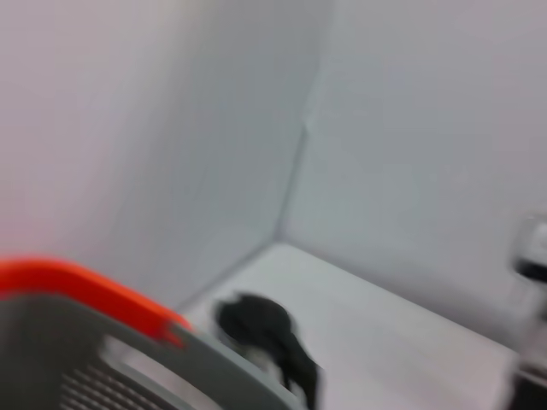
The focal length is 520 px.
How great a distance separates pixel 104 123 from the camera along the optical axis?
1.434ft

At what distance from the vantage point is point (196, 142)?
56.8 cm

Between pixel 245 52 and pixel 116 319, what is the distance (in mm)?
341

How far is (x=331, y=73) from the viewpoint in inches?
31.14

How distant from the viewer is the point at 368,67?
0.765 meters

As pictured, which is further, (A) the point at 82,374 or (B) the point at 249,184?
(B) the point at 249,184

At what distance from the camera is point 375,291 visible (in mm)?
836

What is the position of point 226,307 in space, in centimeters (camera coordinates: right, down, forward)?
(-4.3, 10.2, 53.7)

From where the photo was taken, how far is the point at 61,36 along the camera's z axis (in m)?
0.369

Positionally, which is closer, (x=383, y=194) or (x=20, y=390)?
(x=20, y=390)

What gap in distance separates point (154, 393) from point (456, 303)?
0.576 m

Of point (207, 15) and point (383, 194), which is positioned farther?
point (383, 194)

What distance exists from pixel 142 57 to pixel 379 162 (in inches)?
17.91

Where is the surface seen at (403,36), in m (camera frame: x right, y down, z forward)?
(0.190, -0.241, 0.733)

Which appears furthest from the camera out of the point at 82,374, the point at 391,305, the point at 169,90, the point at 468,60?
the point at 391,305

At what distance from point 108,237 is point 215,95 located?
19.0cm

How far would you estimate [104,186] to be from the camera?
1.530ft

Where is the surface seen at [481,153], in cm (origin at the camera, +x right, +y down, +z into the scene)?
(30.1, -7.8, 73.8)

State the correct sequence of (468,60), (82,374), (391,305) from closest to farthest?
(82,374)
(468,60)
(391,305)

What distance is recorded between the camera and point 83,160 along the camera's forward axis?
1.416 feet

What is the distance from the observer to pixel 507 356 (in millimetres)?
763

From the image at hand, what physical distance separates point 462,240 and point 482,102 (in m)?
0.205

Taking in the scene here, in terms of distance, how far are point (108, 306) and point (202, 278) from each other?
0.338 meters
